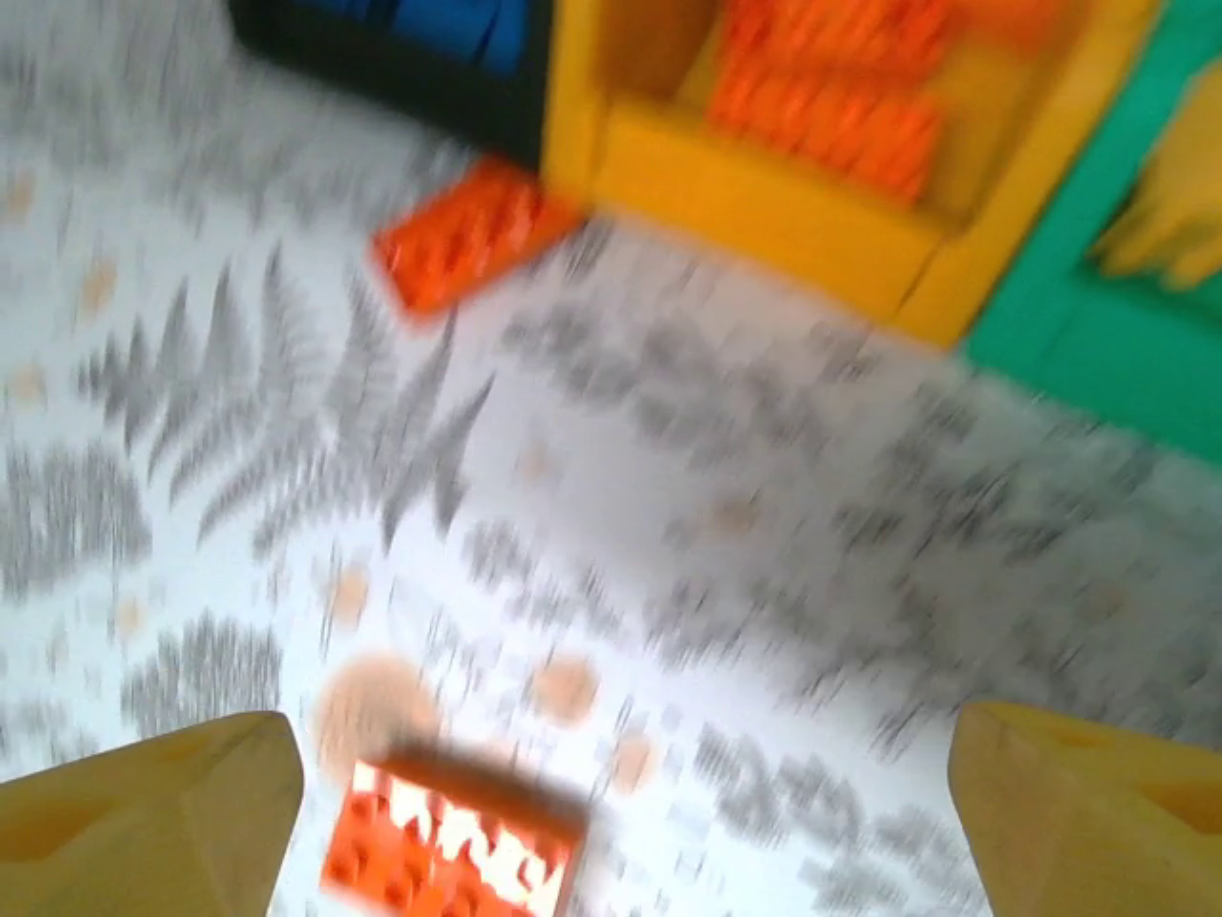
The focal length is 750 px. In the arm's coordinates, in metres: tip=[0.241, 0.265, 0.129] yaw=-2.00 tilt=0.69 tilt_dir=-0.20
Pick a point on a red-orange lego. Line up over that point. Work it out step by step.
Red-orange lego: pixel (493, 220)
Going straight down, the gripper lands at: (699, 680)
Gap right in the image ~ -0.058 m
Gap up in the image ~ 0.141 m
Image right, in the arm's axes = (cos(yaw), sin(yaw)) = (cos(-2.00), sin(-2.00)) = (-0.416, -0.909)
Image up, in the arm's axes = (-sin(yaw), cos(yaw)) = (0.909, -0.416)
Move = gap right * image right + gap up * image up = -0.058 * (-0.416, -0.909) + 0.141 * (0.909, -0.416) = (0.152, -0.006) m
New position = tip + move = (0.241, 0.265) + (0.152, -0.006) = (0.393, 0.259) m
Distance to move = sqrt(0.152**2 + (-0.006)**2) = 0.152 m
Lined up to begin with (within 0.02 m)? 0.152 >= 0.02, so no
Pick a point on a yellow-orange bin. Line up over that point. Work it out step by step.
Yellow-orange bin: pixel (631, 144)
Going straight down, the gripper lands at: (699, 680)
Gap right in the image ~ -0.009 m
Gap up in the image ~ 0.137 m
Image right, in the arm's axes = (cos(yaw), sin(yaw)) = (cos(-2.00), sin(-2.00)) = (-0.416, -0.909)
Image up, in the arm's axes = (-sin(yaw), cos(yaw)) = (0.909, -0.416)
Move = gap right * image right + gap up * image up = -0.009 * (-0.416, -0.909) + 0.137 * (0.909, -0.416) = (0.128, -0.049) m
New position = tip + move = (0.241, 0.265) + (0.128, -0.049) = (0.369, 0.216) m
Distance to move = sqrt(0.128**2 + (-0.049)**2) = 0.137 m
Lined up to begin with (within 0.02 m)? 0.137 >= 0.02, so no
